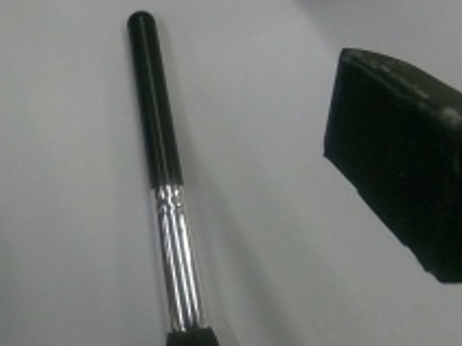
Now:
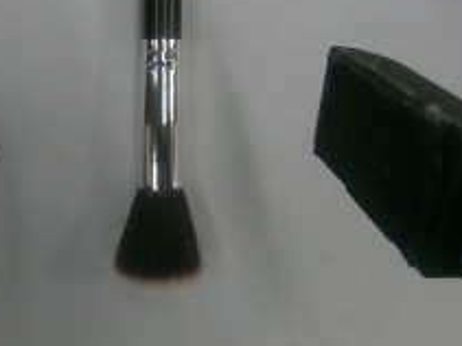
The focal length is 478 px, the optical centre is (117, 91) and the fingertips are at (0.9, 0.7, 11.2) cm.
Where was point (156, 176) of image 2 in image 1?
[182, 316]
